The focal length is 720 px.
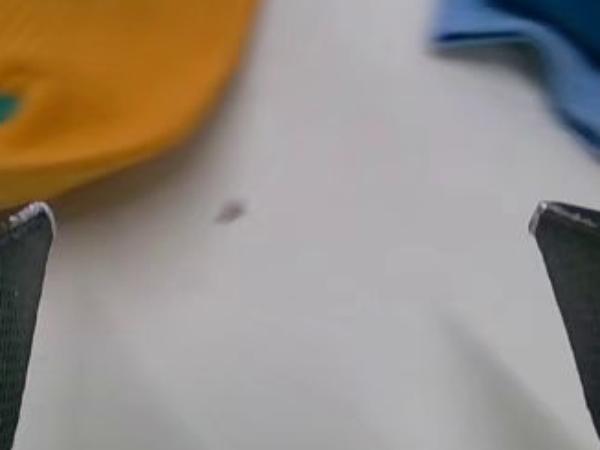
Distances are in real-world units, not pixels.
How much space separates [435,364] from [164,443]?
54 mm

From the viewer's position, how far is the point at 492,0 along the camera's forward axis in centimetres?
20.8

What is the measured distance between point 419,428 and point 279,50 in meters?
0.10

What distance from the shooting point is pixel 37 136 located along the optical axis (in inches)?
5.79

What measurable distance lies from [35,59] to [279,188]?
0.210ft

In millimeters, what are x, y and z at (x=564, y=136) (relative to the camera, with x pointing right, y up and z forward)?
(69, 23, 193)

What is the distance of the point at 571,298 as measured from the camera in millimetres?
98

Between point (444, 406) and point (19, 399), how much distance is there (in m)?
0.08

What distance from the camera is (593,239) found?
90 mm

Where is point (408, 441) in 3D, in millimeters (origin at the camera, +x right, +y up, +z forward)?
(19, -39, 135)

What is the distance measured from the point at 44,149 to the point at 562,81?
0.14 m

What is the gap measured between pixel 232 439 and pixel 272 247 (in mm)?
42

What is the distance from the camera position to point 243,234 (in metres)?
0.16

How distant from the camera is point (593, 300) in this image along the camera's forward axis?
9.2 cm

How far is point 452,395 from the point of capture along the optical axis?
5.49 inches

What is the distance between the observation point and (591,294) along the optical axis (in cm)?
9.2

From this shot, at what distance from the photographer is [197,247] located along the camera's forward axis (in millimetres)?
153

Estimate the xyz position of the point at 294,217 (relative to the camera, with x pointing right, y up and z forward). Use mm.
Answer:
(-2, 2, 162)
